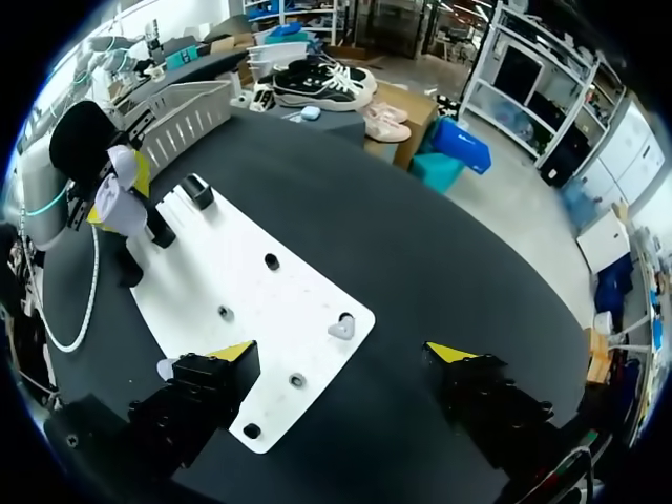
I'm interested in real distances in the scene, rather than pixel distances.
From the spot at (x=359, y=219) to the spot at (x=379, y=127) it is 58.2 cm.
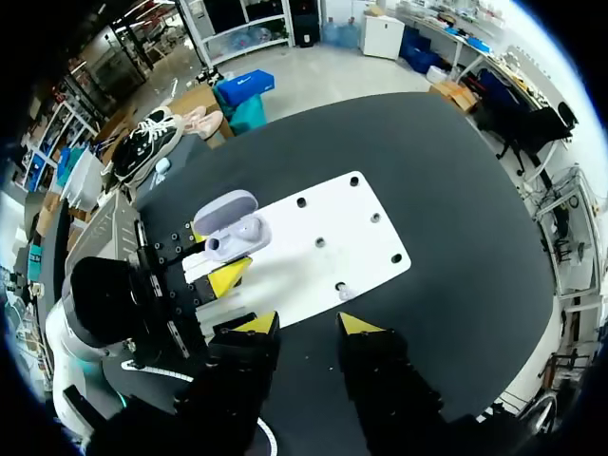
From the spot at (x=233, y=130) to the spot at (x=186, y=205) it is 91.8 cm.
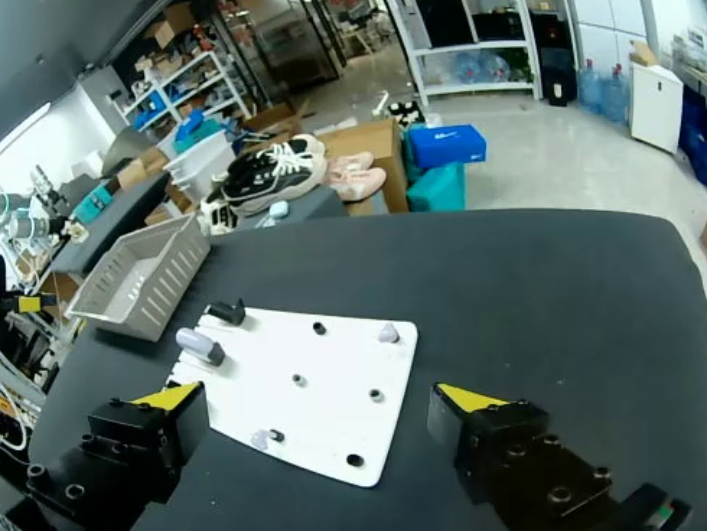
From the spot at (x=254, y=372) to the spot at (x=244, y=227) it is 58.1 cm.
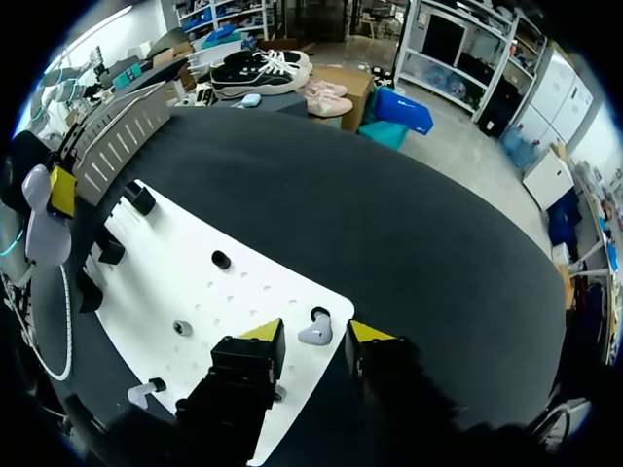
From the spot at (x=478, y=203) to the spot at (x=262, y=134) it is 27.3 cm.
